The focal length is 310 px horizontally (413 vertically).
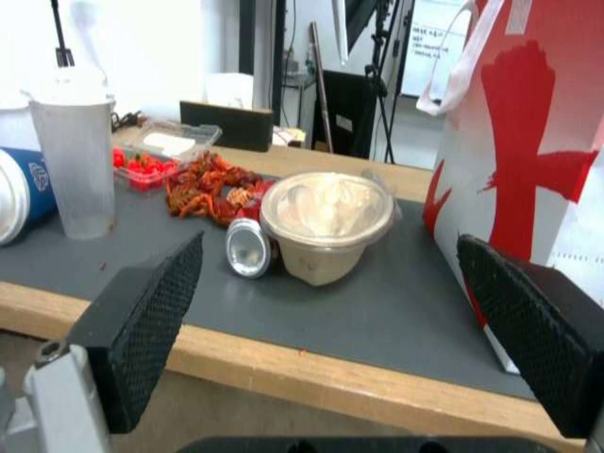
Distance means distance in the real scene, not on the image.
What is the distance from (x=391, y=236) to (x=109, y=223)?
1.338 feet

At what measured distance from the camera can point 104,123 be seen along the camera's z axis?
14.19 inches

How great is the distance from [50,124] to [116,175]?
0.201 metres

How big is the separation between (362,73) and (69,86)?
8.725 ft

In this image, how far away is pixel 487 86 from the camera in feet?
1.089

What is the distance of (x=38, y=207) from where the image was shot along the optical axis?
374mm

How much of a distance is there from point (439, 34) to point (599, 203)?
248.7 cm

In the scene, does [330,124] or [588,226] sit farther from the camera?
[330,124]

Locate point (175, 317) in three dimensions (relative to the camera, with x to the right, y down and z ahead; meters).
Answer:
(-0.040, 0.021, 0.095)

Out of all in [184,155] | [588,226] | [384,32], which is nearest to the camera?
[588,226]

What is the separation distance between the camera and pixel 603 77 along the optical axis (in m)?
0.210

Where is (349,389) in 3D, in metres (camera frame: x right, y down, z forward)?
(0.039, 0.099, 0.253)

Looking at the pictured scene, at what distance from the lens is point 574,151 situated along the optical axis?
0.741ft

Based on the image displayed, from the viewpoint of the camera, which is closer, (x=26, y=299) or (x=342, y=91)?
(x=26, y=299)

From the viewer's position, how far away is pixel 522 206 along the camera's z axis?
0.273 m

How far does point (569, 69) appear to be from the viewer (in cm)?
23.3

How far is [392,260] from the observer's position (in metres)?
0.427

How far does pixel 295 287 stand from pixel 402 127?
2.691 m

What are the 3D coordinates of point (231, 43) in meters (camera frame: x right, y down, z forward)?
(-0.236, -0.471, 1.023)

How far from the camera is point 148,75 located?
33.44 inches

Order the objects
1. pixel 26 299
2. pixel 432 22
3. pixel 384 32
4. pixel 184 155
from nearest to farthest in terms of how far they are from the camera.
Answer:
1. pixel 26 299
2. pixel 184 155
3. pixel 384 32
4. pixel 432 22

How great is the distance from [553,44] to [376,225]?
0.191 meters

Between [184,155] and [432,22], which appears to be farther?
[432,22]
